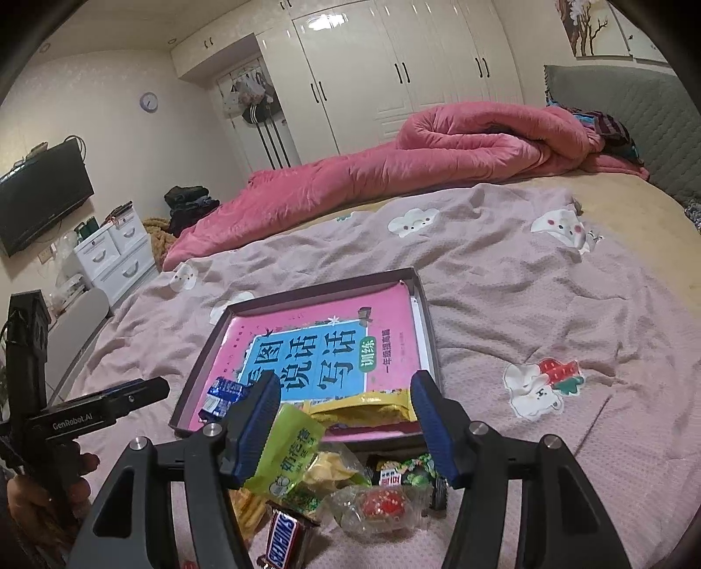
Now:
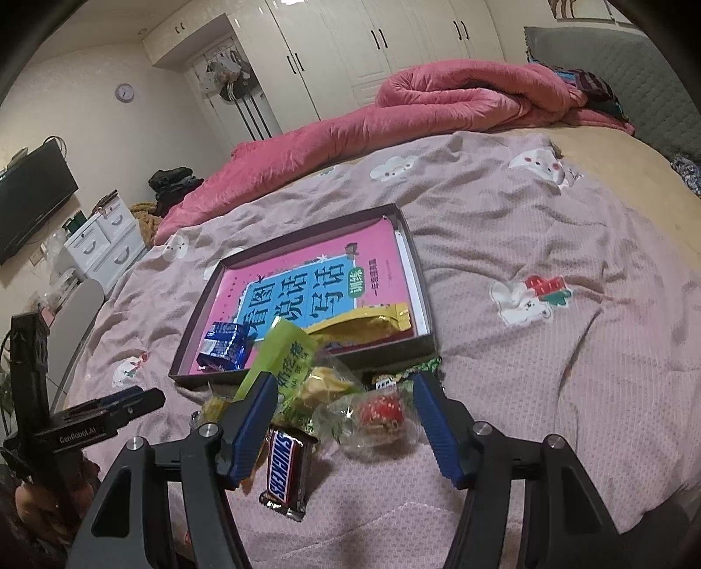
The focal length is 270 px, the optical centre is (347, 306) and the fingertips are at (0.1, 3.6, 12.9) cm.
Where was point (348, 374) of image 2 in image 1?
[354, 462]
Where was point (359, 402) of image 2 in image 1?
[363, 494]
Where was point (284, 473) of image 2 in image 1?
[284, 547]
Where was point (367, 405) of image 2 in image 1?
[371, 499]
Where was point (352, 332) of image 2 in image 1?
[360, 416]
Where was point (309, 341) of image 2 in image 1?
[316, 426]
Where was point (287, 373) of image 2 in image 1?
[293, 457]
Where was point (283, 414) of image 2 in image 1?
[286, 496]
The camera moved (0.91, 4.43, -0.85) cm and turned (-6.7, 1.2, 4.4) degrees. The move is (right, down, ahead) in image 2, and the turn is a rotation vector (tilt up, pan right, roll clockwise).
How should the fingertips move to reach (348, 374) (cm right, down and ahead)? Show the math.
Same point in image 1: (354, 462)
Lens distortion: too large to triangulate
Estimated depth ~ 20.4 cm
Right of the camera ~ 0.1 cm
Down from the camera ~ 5.3 cm
Offset = (right, down, depth) - fingertips = (0.1, 5.3, 20.4) - (0.1, 3.6, 12.9) = (0.0, 1.7, 7.5) cm
Between the fingers? no
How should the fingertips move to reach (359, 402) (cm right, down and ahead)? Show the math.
Same point in image 1: (363, 494)
Lens distortion: too large to triangulate
Estimated depth ~ 17.0 cm
Right of the camera ~ 0.8 cm
Down from the camera ~ 6.3 cm
Offset = (right, down, depth) - fingertips = (0.8, 6.3, 17.0) - (0.1, 3.6, 12.9) = (0.7, 2.7, 4.1) cm
Between the fingers? no
